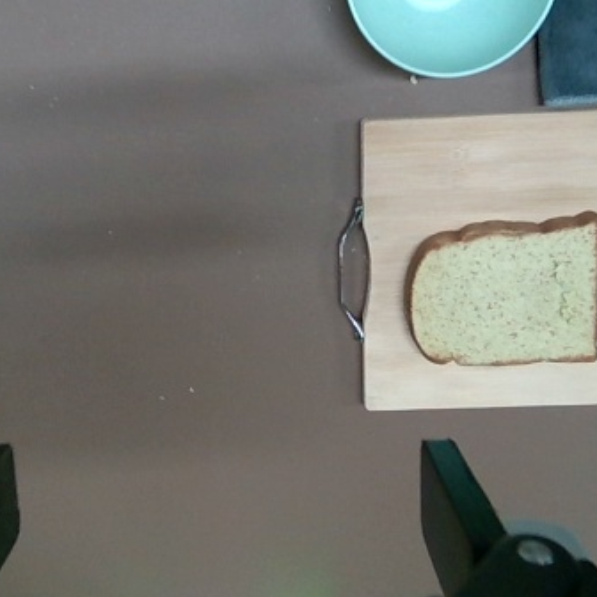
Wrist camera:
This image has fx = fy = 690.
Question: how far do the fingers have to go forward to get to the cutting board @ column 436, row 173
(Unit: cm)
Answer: 34.3

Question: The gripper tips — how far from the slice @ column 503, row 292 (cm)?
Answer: 39.5

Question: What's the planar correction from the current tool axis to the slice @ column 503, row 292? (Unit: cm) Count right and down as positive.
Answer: 19.1, 4.8

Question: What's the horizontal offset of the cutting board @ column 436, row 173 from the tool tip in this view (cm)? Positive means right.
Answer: 13.9

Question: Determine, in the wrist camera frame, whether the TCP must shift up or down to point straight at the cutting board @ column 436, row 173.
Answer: up

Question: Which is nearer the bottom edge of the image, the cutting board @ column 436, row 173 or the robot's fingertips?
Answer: the robot's fingertips

